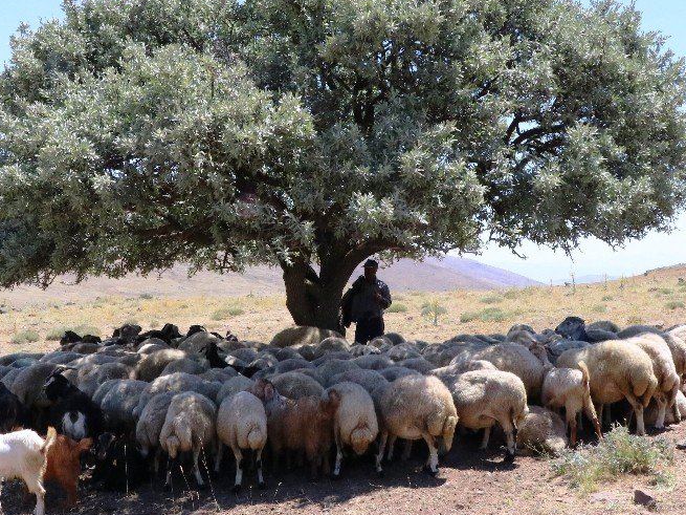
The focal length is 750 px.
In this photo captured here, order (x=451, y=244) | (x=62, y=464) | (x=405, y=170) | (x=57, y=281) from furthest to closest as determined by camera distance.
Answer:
(x=57, y=281), (x=451, y=244), (x=405, y=170), (x=62, y=464)

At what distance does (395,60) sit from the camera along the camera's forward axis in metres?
11.3

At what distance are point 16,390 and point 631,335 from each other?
29.5ft

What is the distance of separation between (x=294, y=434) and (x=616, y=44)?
812 cm

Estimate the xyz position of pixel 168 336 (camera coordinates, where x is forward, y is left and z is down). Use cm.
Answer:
(1431, 337, 151)

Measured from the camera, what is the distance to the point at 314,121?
10.9 m

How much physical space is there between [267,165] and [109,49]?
14.8ft

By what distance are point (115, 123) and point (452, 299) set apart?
954 inches

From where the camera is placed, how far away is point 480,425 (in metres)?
8.67

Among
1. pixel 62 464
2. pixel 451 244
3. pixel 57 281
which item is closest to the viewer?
pixel 62 464

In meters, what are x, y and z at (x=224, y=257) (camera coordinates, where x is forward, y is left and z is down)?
(13.87, 2.21, 0.00)

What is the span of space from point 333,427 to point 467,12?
22.2 ft

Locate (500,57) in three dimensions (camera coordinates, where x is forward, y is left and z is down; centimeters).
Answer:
(1103, -227, -291)

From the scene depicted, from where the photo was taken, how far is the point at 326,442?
8449 millimetres

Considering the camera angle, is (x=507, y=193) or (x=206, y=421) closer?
(x=206, y=421)

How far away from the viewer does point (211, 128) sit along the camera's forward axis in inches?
359

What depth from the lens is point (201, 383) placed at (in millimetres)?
9109

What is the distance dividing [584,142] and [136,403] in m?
7.26

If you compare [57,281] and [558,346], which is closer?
[558,346]

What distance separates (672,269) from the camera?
4735cm

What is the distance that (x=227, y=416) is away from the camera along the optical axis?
8.06 m

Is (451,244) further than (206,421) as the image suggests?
Yes

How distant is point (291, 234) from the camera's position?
1042 centimetres
